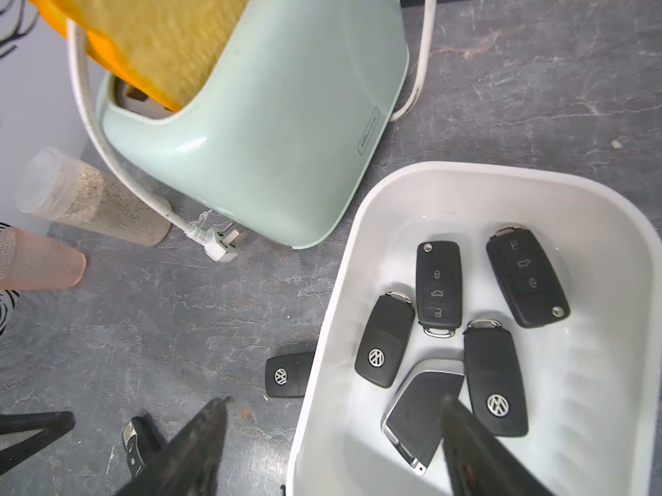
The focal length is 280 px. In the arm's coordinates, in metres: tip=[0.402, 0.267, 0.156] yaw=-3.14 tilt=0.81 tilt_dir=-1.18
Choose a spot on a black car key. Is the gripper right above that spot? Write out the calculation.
Black car key: pixel (526, 276)
Spot straight below the gripper: (398, 365)
Error right in the image: about 0.092 m
Error up in the image: about 0.059 m
Image right, in the arm's axes = (cos(yaw), sin(yaw)) = (cos(-3.14), sin(-3.14)) = (-1.000, -0.002)
Image up, in the arm's axes = (-sin(yaw), cos(yaw)) = (0.002, -1.000)
Move = error right * image right + error up * image up = 0.092 * (-1.000, -0.002) + 0.059 * (0.002, -1.000) = (-0.092, -0.059) m
Target = tip + move = (0.402, 0.267) + (-0.092, -0.059) = (0.310, 0.208) m
Distance to move = sqrt((-0.092)^2 + (-0.059)^2) = 0.109 m
Lined up (within 0.02 m)? 0.109 >= 0.02, so no
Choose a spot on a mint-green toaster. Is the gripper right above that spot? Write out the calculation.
Mint-green toaster: pixel (267, 149)
Spot straight below the gripper: (398, 365)
Error right in the image: about -0.051 m
Error up in the image: about 0.117 m
Image right, in the arm's axes = (cos(yaw), sin(yaw)) = (cos(-3.14), sin(-3.14)) = (-1.000, -0.002)
Image up, in the arm's axes = (-sin(yaw), cos(yaw)) = (0.002, -1.000)
Move = error right * image right + error up * image up = -0.051 * (-1.000, -0.002) + 0.117 * (0.002, -1.000) = (0.051, -0.117) m
Target = tip + move = (0.402, 0.267) + (0.051, -0.117) = (0.453, 0.150) m
Distance to move = sqrt(0.051^2 + (-0.117)^2) = 0.128 m
Lined up (within 0.02 m)? 0.128 >= 0.02, so no
